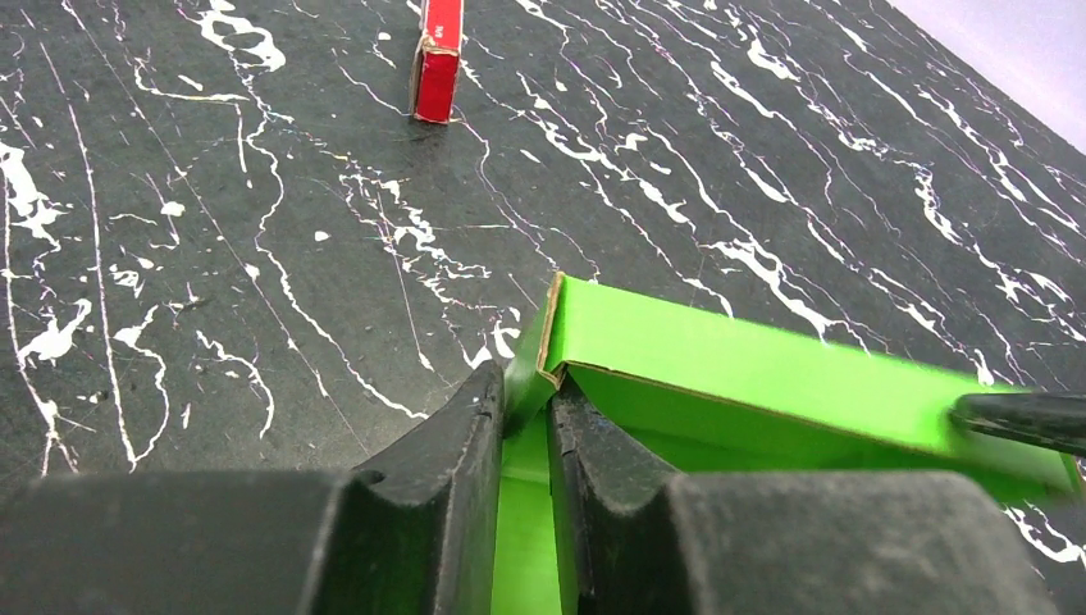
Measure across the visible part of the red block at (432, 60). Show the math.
True size ≈ 1.7 cm
Endpoints: (415, 58), (458, 63)
Size in pixels = sqrt((458 - 415)^2 + (63 - 58)^2) = 43 px
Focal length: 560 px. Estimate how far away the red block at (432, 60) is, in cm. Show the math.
Depth = focal length * true size / size in pixels = 560 * 1.7 / 43 = 22.1 cm
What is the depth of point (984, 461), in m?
0.120
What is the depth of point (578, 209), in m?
0.245
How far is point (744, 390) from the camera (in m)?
0.113
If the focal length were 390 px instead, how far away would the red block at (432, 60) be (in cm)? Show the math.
Depth = focal length * true size / size in pixels = 390 * 1.7 / 43 = 15.4 cm
